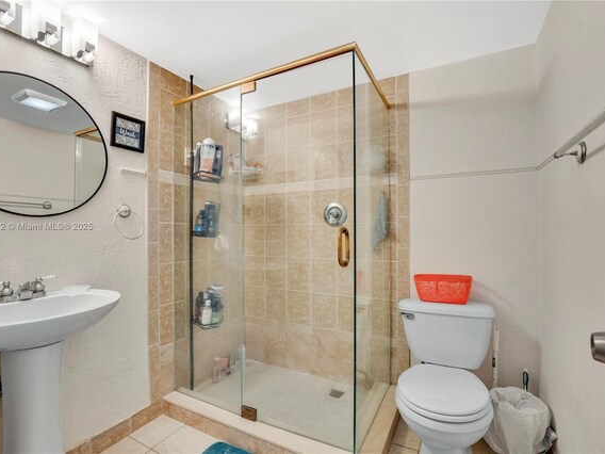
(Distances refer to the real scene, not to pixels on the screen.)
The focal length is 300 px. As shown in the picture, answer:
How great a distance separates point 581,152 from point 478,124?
82cm

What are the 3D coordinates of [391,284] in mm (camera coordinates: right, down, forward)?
(613, 394, 2059)

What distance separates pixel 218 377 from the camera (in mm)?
1950

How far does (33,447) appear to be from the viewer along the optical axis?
1155mm

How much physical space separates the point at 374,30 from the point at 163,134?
1.42 m

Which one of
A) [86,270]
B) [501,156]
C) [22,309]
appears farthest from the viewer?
[501,156]

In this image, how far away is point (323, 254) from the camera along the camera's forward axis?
2.10m

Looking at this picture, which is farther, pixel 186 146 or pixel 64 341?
pixel 186 146

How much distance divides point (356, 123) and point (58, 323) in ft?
5.02

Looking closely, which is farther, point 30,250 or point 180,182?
point 180,182

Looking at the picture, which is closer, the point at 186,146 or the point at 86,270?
the point at 86,270

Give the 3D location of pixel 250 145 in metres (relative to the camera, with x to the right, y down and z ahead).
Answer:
(-0.35, -0.55, 2.00)

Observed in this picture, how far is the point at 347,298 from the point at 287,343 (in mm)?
645

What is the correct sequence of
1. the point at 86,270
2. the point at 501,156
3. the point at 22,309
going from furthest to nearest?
the point at 501,156 > the point at 86,270 > the point at 22,309

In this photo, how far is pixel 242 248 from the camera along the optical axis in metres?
2.05

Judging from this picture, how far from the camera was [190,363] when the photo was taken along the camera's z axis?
2.00 meters

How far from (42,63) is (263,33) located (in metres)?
1.08

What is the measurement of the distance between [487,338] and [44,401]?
2110mm

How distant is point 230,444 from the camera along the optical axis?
5.22 feet

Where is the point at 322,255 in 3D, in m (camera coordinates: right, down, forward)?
(0.14, 0.20, 2.10)

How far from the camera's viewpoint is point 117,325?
1656 millimetres

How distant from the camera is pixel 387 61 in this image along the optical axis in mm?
1929

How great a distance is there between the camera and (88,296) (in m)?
1.37
